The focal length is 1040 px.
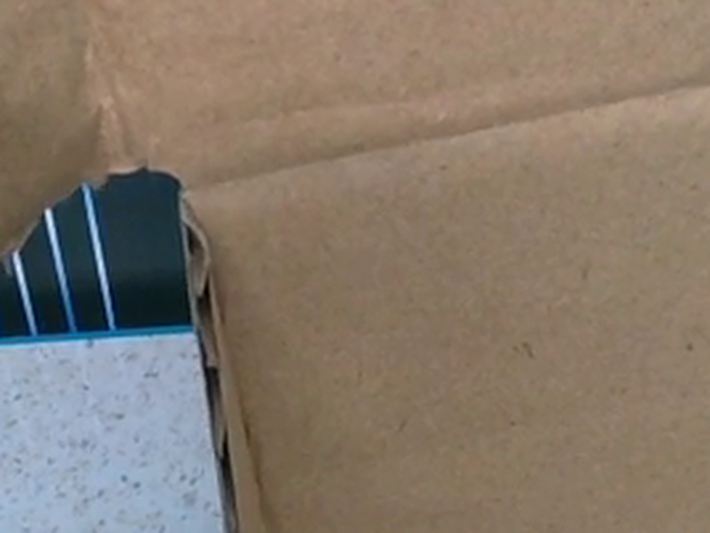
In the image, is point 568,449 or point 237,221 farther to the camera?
point 568,449

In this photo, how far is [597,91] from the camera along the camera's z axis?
10.0cm

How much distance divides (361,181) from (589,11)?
0.085 feet

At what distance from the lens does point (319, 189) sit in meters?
0.10

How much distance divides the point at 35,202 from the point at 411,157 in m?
0.04

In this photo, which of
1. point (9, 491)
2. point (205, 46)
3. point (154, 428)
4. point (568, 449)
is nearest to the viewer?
point (205, 46)

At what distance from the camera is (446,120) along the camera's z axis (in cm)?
9.8

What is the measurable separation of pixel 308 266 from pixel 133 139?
2.1cm

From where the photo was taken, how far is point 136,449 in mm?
394

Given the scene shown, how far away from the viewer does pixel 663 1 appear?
0.323ft

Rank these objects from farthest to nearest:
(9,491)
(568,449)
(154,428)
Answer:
(154,428), (9,491), (568,449)

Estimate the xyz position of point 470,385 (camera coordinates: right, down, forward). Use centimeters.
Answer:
(1.2, 1.3, 11.1)

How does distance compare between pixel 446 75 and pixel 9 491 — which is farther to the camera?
pixel 9 491

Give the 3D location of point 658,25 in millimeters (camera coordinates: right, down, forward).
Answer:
(28, -23, 99)

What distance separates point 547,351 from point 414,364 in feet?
0.05

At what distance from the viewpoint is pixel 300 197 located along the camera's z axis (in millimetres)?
97

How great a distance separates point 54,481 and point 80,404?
0.04 metres

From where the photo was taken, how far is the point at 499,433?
0.12 m

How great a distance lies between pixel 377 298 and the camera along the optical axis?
0.340ft

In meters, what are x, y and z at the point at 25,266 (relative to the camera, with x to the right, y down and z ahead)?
(-0.147, 0.000, 0.445)

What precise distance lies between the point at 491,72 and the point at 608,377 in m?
0.04

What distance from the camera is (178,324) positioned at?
47.2 cm

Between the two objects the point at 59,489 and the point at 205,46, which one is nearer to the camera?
the point at 205,46
